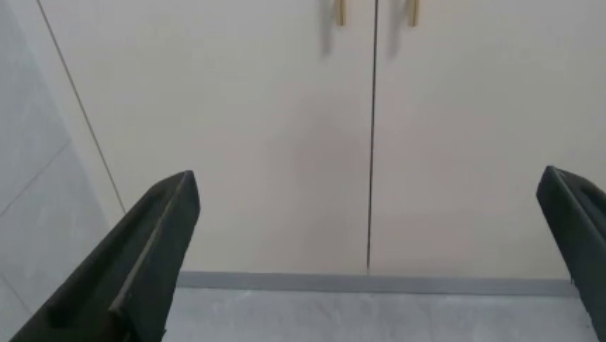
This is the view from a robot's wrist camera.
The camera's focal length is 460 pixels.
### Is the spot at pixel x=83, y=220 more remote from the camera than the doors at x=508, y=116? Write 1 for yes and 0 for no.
1

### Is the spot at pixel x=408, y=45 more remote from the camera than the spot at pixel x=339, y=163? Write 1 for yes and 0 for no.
0

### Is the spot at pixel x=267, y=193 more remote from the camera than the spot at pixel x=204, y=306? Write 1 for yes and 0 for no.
0

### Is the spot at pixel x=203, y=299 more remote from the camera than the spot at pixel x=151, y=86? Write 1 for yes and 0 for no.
1

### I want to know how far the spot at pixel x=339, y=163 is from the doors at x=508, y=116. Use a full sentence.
The distance from the spot at pixel x=339, y=163 to the doors at x=508, y=116 is 24.4 centimeters.

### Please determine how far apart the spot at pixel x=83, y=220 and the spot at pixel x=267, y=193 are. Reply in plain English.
Straight-line distance, the spot at pixel x=83, y=220 to the spot at pixel x=267, y=193: 27.7 centimeters.

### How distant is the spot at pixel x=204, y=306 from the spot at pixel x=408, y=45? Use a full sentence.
Measured in 3D, the distance from the spot at pixel x=408, y=45 to the spot at pixel x=204, y=306 is 64.4 centimeters.

